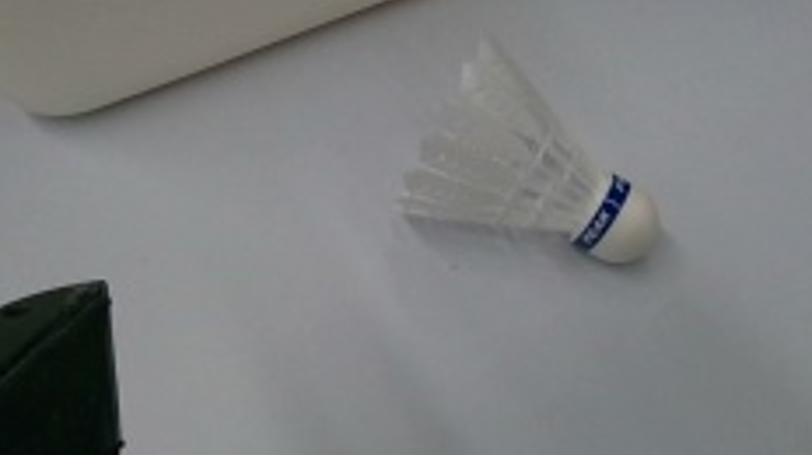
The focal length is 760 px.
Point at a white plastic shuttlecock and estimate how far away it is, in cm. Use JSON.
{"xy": [509, 173], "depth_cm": 23.2}
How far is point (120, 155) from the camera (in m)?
0.282
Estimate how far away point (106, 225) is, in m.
0.264
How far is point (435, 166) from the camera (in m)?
0.237
